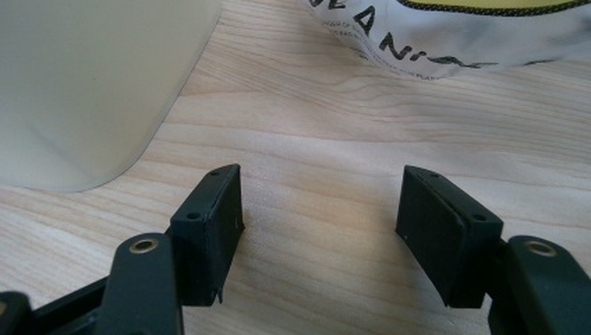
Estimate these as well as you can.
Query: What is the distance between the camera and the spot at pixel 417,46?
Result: Approximately 94 millimetres.
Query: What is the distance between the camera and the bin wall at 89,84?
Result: Approximately 91 millimetres.
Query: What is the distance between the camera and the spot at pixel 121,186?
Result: Approximately 115 millimetres.
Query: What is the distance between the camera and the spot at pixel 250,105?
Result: Approximately 137 millimetres.
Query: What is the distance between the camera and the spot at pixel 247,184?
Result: Approximately 116 millimetres.
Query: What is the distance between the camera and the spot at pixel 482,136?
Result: Approximately 128 millimetres.
